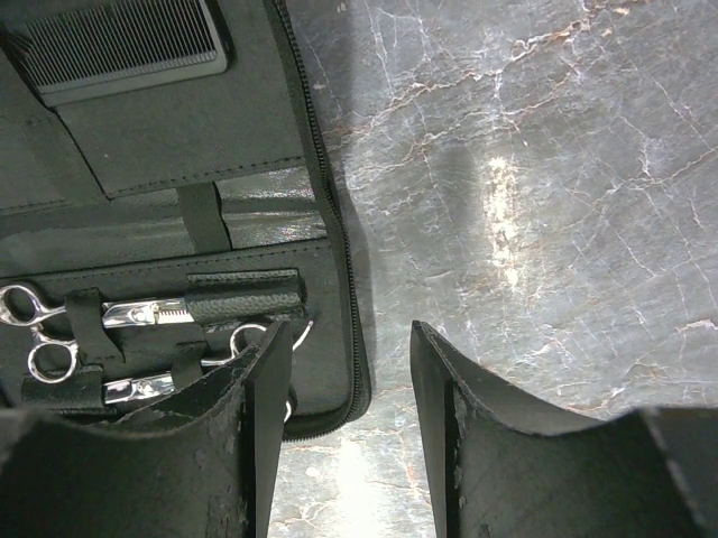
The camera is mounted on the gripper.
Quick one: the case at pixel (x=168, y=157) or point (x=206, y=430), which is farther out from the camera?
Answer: the case at pixel (x=168, y=157)
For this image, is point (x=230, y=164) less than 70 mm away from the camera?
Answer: no
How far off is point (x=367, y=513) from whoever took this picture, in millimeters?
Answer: about 242 mm
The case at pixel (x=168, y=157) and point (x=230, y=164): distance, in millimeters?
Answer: about 25 mm
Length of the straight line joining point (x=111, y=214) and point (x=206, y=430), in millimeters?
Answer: about 166 mm
